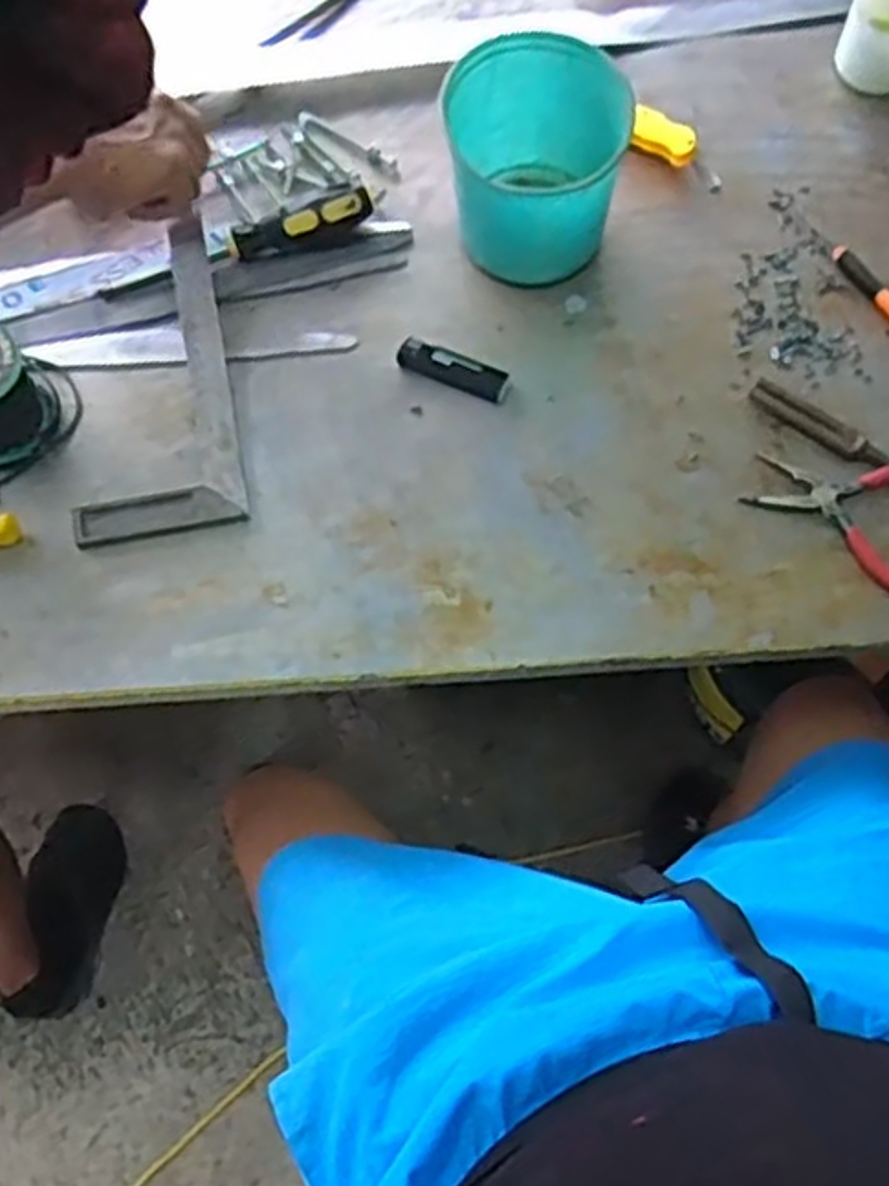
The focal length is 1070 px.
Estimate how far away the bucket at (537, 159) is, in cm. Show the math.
Opposite edges: (537, 31), (537, 288)
Real size: about 17.7 cm
Size in the image = 288 - 31 = 257 px
Distance from the camera = focal length * real size / size in the image = 1070 * 17.7 / 257 = 73.7 cm
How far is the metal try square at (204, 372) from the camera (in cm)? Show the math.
Opposite edges: (175, 219), (221, 525)
Real size: about 21.2 cm
Size in the image = sqrt((221 - 175)^2 + (525 - 219)^2) = 309 px
Distance from the camera = focal length * real size / size in the image = 1070 * 21.2 / 309 = 73.4 cm
